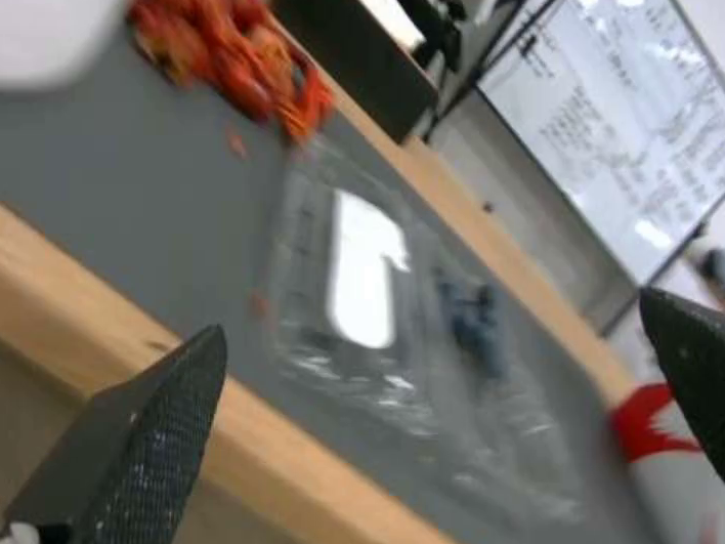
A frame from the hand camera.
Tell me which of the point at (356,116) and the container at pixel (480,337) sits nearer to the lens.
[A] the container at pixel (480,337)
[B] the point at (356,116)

A

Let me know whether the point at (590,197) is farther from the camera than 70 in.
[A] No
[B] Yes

B

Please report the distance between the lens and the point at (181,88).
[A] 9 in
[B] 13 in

B

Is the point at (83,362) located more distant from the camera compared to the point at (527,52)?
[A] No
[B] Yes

A

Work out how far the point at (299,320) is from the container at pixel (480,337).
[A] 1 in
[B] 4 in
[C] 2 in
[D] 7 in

D

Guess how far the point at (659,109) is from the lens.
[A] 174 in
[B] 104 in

B

